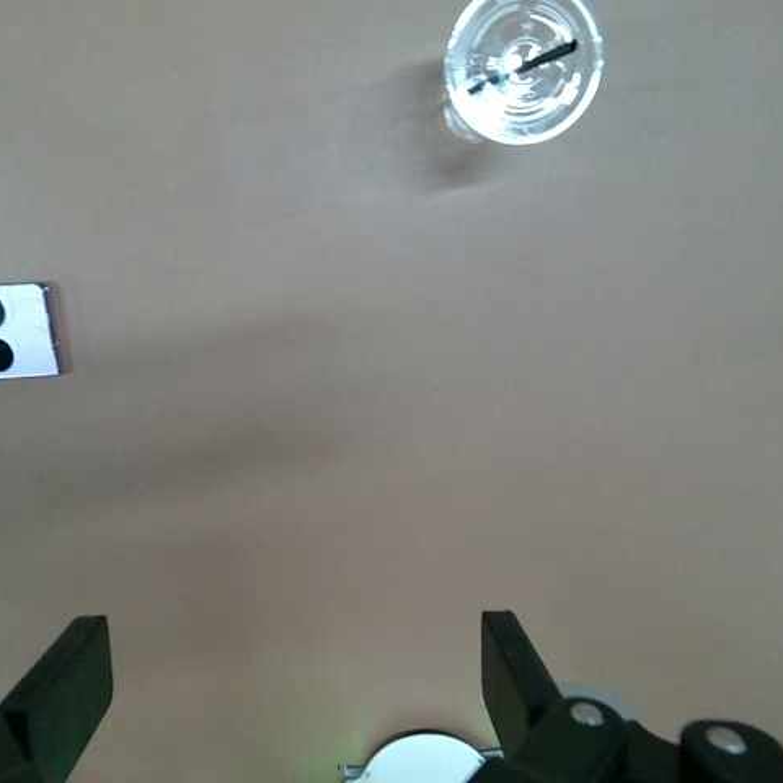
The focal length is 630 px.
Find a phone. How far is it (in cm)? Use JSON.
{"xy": [10, 314], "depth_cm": 56.2}
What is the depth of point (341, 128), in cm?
53.4
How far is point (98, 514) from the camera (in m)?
0.63
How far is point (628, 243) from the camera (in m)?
0.55
